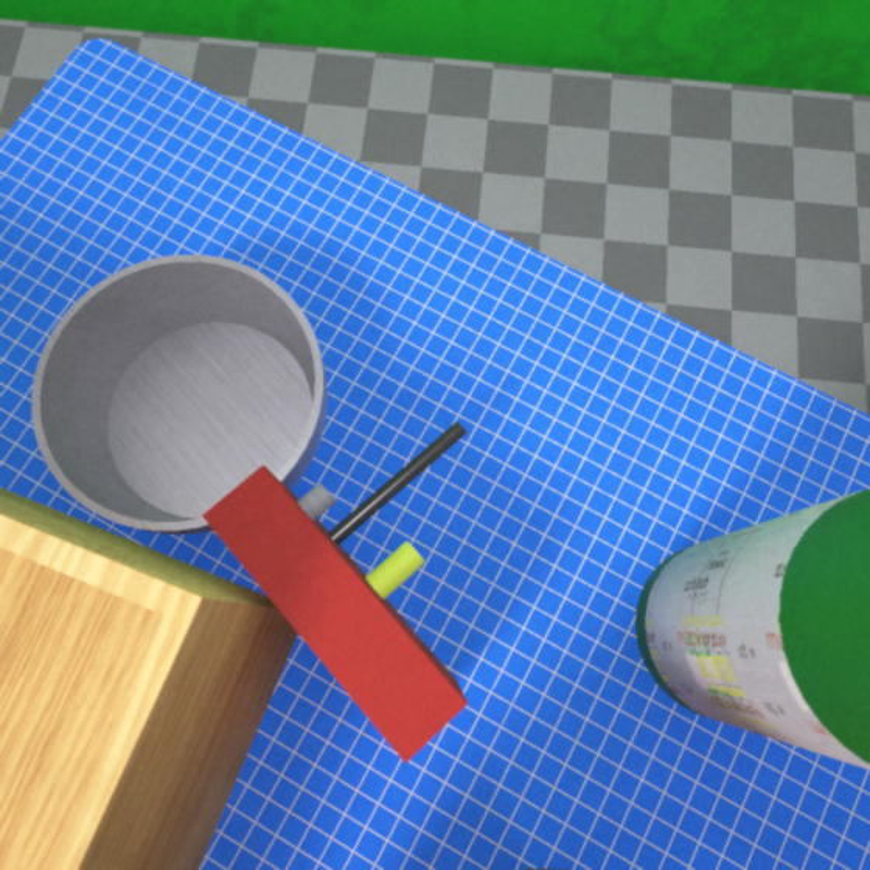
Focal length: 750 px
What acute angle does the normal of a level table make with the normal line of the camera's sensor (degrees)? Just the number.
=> 15
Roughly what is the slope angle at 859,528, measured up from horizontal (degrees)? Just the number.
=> 64
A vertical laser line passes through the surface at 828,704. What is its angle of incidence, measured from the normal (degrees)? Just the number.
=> 90
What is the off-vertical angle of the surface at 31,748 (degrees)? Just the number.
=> 90
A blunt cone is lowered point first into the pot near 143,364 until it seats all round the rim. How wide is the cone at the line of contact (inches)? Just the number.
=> 4.0
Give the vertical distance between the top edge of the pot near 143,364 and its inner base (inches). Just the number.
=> 1.6
